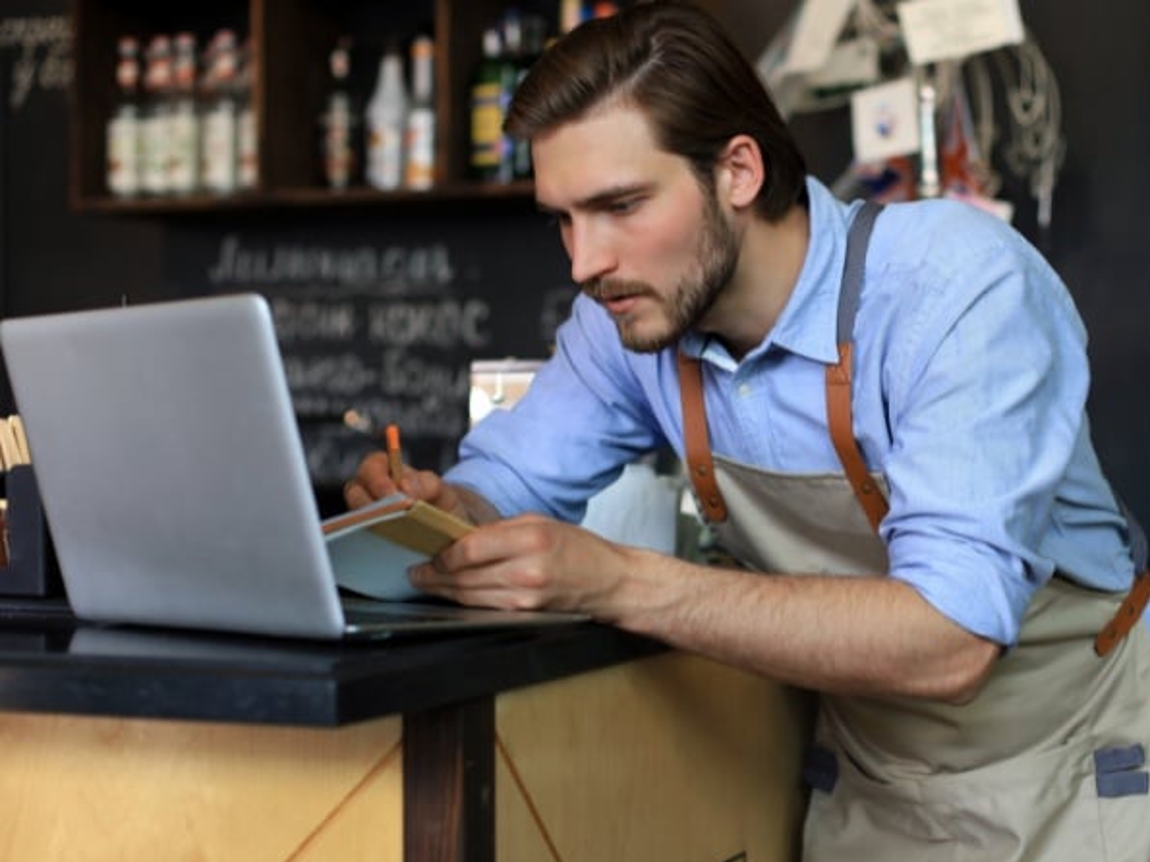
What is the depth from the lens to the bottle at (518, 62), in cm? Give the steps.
Edges: (523, 10), (523, 179)
True size across the view ~ 35.9 cm
Size in the image = 179 - 10 = 169 px
Focal length ~ 1860 px
Distance from the camera = focal length * true size / size in the image = 1860 * 35.9 / 169 = 395.1 cm
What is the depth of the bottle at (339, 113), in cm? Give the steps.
Edges: (340, 37), (339, 190)
True size across the view ~ 34.2 cm
Size in the image = sqrt((340 - 339)**2 + (190 - 37)**2) = 153 px
Distance from the camera = focal length * true size / size in the image = 1860 * 34.2 / 153 = 415.8 cm
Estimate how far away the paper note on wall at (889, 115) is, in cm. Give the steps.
Edges: (886, 81), (886, 160)
True size across the view ~ 13.5 cm
Size in the image = 160 - 81 = 79 px
Distance from the camera = focal length * true size / size in the image = 1860 * 13.5 / 79 = 317.8 cm
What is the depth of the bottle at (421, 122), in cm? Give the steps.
Edges: (419, 35), (419, 191)
True size across the view ~ 34.0 cm
Size in the image = 191 - 35 = 156 px
Distance from the camera = focal length * true size / size in the image = 1860 * 34.0 / 156 = 405.4 cm
